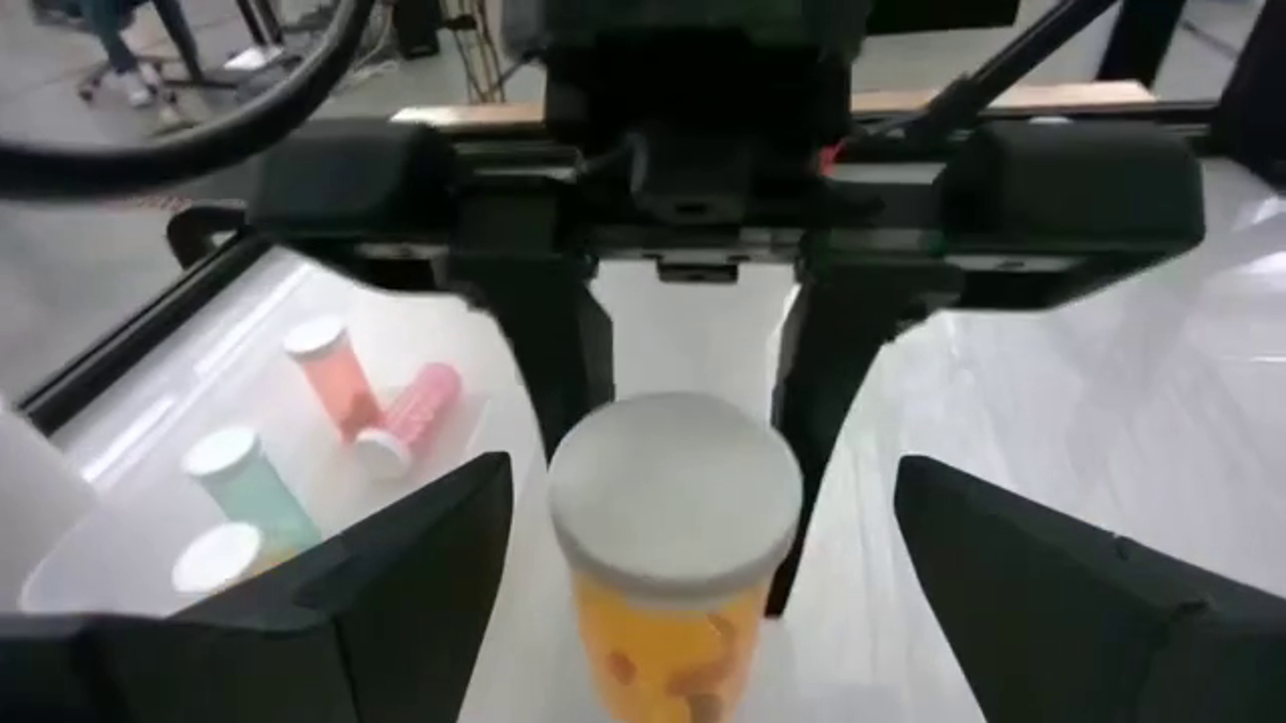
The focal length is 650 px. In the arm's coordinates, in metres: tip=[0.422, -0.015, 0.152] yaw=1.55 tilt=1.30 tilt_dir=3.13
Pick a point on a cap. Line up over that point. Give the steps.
Cap: pixel (676, 501)
Where the gripper would land: (709, 485)
Error right in the picture ≈ -0.006 m
Error up in the picture ≈ -0.003 m
Picture right, in the arm's axes = (cos(yaw), sin(yaw)) = (cos(1.55), sin(1.55)) = (0.021, 1.000)
Picture up, in the arm's axes = (-sin(yaw), cos(yaw)) = (-1.000, 0.021)
Move = error right × picture right + error up × picture up = -0.006 × (0.021, 1.000) + (-0.003) × (-1.000, 0.021) = (0.003, -0.006) m
Goal = tip + move = (0.422, -0.015) + (0.003, -0.006) = (0.425, -0.021) m
Length of the move = √(0.003² + (-0.006)²) = 0.007 m
Already lined up (within 0.02 m)? 0.007 < 0.02, so yes
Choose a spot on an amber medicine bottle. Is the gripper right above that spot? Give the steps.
Amber medicine bottle: pixel (672, 601)
Where the gripper would land: (709, 485)
Error right in the picture ≈ -0.007 m
Error up in the picture ≈ -0.017 m
Picture right, in the arm's axes = (cos(yaw), sin(yaw)) = (cos(1.55), sin(1.55)) = (0.021, 1.000)
Picture up, in the arm's axes = (-sin(yaw), cos(yaw)) = (-1.000, 0.021)
Move = error right × picture right + error up × picture up = -0.007 × (0.021, 1.000) + (-0.017) × (-1.000, 0.021) = (0.017, -0.007) m
Goal = tip + move = (0.422, -0.015) + (0.017, -0.007) = (0.439, -0.022) m
Length of the move = √(0.017² + (-0.007)²) = 0.018 m
Lined up (within 0.02 m)? 0.018 < 0.02, so yes
